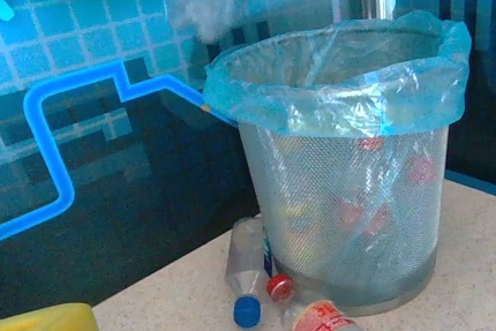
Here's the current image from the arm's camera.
> The red-and-white label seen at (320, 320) is where the blue-capped bottle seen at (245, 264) has to end up. Which way does it move, left or right?
right
> Looking at this image, is the blue-capped bottle narrow enough for a gripper whose fingers open to 9 cm? Write 1 for yes and 0 for no.
1
> Assuming the red-and-white label stays put, should the blue-capped bottle be carried down or up in the picture to reach it?
down
